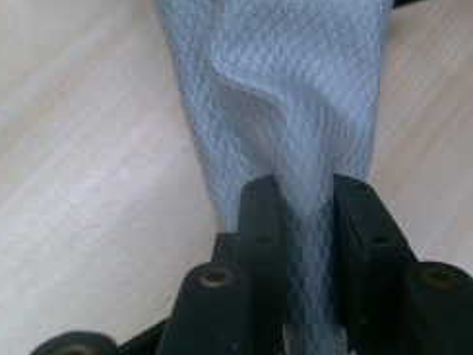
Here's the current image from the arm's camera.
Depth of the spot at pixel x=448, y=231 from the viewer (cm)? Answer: 13.1 centimeters
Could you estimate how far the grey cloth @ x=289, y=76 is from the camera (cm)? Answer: 9.0 centimeters
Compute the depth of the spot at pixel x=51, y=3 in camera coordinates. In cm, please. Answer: 12.9 centimeters
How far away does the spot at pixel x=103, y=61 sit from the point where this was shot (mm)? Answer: 128 millimeters
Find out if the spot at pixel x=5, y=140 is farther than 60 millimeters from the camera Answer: yes
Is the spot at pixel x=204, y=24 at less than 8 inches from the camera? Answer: yes
